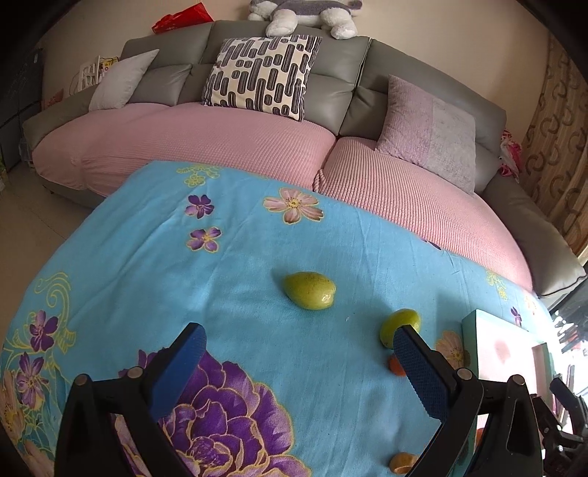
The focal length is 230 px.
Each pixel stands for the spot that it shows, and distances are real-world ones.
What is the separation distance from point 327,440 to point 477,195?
109.3 centimetres

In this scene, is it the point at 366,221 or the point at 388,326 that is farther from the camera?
the point at 366,221

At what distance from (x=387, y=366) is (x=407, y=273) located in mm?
144

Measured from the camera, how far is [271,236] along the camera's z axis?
28.1 cm

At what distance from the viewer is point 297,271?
0.256m

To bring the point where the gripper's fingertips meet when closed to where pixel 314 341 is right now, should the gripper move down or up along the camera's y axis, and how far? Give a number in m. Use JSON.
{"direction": "down", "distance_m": 0.045}

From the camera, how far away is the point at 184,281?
211 mm

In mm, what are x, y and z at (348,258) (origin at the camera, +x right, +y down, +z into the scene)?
(66, 0, 287)

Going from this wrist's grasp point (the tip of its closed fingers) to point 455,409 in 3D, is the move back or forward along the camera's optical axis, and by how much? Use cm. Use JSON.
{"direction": "back", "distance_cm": 8.4}

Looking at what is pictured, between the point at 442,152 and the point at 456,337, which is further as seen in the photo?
the point at 442,152

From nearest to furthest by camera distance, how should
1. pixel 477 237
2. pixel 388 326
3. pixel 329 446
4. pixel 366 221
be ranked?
pixel 329 446
pixel 388 326
pixel 366 221
pixel 477 237

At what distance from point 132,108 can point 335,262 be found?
1.122 metres

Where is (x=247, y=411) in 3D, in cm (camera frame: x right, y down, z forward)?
(-4.1, 12.2, 14.7)

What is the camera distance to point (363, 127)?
2.489 feet

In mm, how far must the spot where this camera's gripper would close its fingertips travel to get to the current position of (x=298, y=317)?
92

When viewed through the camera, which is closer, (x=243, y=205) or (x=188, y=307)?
(x=188, y=307)

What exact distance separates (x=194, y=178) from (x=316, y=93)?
2.238 ft

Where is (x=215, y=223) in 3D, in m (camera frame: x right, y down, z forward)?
(-0.106, -0.045, 0.273)

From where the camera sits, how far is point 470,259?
38.0cm

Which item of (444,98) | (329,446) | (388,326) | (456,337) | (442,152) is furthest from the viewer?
(444,98)

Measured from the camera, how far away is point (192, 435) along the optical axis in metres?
0.121

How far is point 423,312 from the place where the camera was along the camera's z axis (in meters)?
0.256

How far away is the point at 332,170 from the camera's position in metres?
0.506

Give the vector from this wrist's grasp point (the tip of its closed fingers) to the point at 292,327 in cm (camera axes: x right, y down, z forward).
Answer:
(-0.5, 3.2, 8.0)

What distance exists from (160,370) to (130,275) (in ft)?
0.602

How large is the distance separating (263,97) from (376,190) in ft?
1.699

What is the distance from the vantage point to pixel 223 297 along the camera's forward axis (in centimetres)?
21.3
